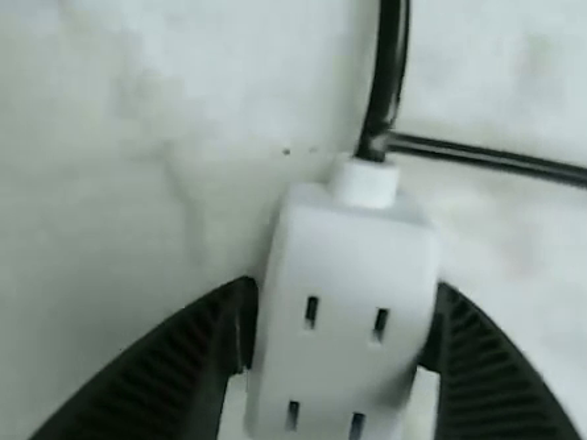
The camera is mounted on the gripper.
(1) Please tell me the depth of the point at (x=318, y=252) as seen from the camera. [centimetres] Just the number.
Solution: 11.8
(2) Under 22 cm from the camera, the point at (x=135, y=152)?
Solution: yes
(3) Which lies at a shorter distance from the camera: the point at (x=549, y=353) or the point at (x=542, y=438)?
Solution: point at (x=542, y=438)
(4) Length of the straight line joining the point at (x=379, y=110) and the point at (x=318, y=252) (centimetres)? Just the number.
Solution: 3.2
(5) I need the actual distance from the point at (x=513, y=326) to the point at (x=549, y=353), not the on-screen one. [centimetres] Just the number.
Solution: 1.1
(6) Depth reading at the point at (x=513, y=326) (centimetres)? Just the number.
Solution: 14.4
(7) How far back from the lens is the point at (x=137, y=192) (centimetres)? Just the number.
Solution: 13.8
